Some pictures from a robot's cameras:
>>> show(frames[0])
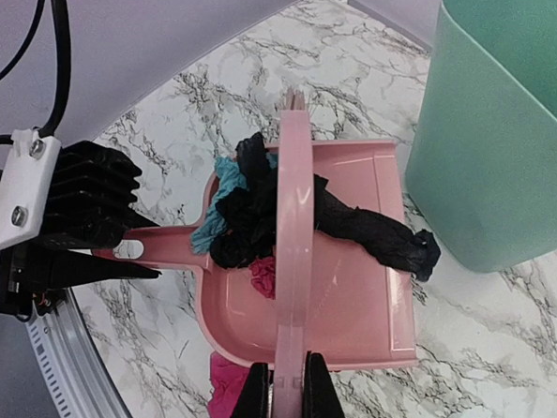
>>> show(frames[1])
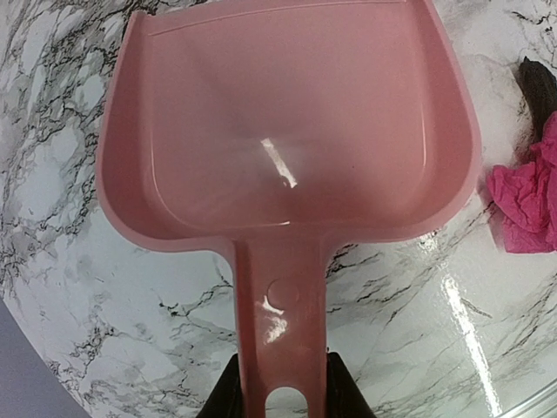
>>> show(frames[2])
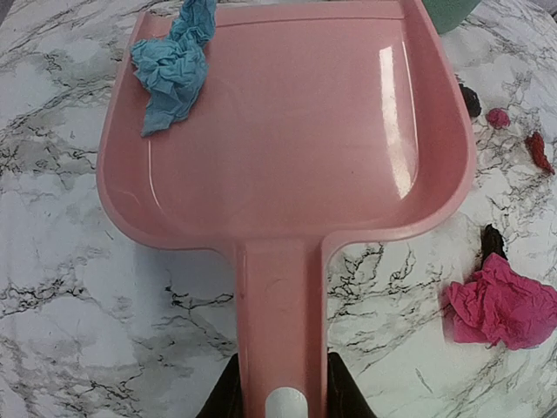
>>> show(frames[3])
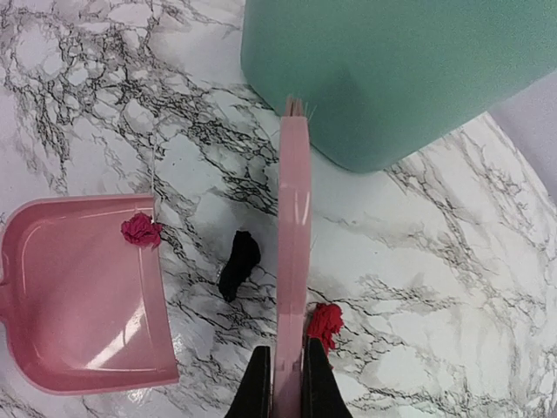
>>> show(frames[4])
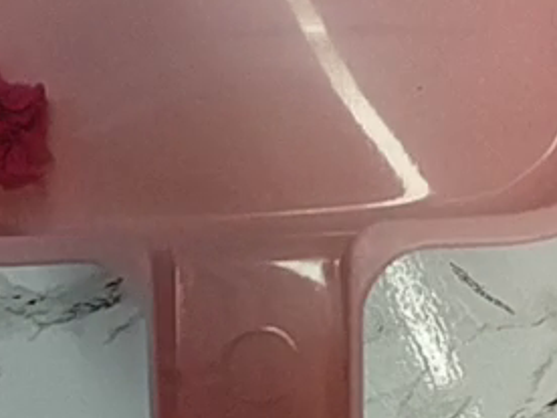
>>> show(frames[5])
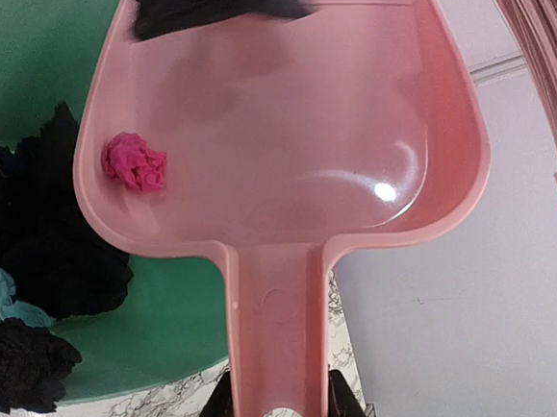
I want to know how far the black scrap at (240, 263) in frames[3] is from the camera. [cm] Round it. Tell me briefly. 22 centimeters, roughly.
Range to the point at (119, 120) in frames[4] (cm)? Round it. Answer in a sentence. That's 12 centimeters.
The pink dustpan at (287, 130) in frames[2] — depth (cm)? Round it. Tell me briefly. Depth: 12 centimeters.
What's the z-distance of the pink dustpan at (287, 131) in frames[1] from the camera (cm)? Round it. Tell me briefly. Looks like 12 centimeters.
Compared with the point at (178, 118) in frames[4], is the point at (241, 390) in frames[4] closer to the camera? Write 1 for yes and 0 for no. 1
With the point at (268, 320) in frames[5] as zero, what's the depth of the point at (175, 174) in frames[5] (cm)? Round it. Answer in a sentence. My estimate is 4 centimeters.
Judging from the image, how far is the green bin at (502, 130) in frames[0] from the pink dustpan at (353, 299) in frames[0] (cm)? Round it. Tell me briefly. Around 14 centimeters.
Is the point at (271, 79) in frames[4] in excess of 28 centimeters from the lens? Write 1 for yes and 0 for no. 0
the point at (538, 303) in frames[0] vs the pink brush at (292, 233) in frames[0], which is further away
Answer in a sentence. The point at (538, 303) in frames[0] is the farther one.
